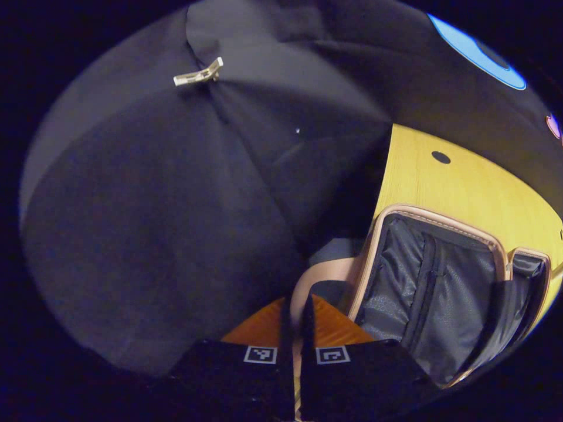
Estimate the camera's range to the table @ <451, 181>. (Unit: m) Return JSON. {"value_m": 0.291}
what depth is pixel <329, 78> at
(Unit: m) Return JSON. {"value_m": 0.333}
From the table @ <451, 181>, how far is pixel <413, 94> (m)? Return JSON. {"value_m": 0.269}
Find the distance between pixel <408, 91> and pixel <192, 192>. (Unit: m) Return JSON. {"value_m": 0.573}
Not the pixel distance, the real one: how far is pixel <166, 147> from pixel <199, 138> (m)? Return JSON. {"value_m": 0.072}
